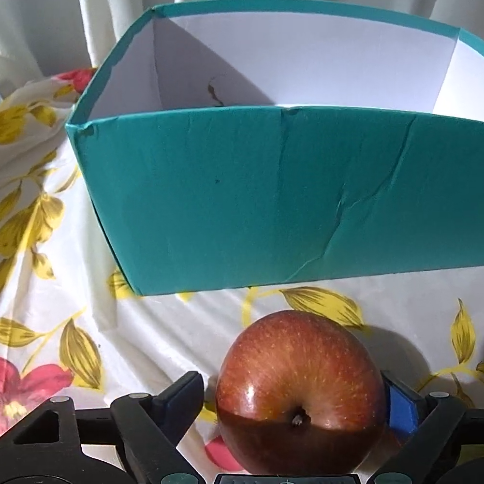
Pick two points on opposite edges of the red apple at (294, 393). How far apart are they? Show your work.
Actual size: about 5.8 cm
Edge pixels: (215, 393), (386, 393)
Size in pixels = 386 - 215 = 171 px
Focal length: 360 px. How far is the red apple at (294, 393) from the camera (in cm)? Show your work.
Distance from the camera = focal length * actual size / size in pixels = 360 * 5.8 / 171 = 12.2 cm
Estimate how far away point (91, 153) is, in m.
0.108
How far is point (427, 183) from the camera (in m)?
0.145
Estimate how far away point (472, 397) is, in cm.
16.8
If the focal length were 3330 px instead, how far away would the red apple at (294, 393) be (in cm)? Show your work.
Distance from the camera = focal length * actual size / size in pixels = 3330 * 5.8 / 171 = 112.9 cm
